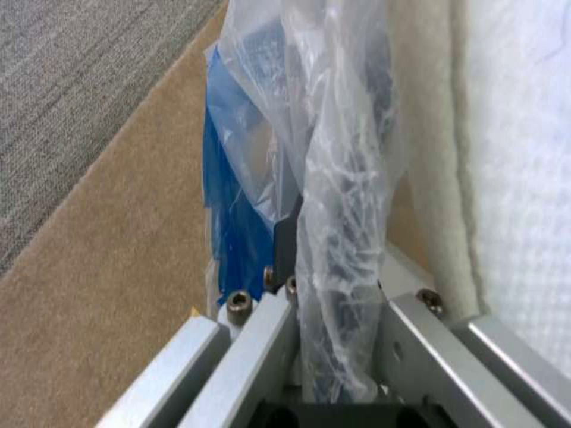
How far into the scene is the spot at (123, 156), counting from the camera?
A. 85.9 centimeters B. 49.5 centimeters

B

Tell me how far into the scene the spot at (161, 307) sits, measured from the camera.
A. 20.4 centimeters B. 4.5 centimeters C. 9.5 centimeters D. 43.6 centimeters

D

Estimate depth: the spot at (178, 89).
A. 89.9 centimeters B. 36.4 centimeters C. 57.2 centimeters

C

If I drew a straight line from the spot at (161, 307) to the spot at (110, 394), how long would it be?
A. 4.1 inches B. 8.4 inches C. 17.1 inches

A

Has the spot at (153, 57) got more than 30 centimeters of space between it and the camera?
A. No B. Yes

B

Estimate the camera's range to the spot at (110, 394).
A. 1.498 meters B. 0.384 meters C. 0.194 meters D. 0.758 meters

B

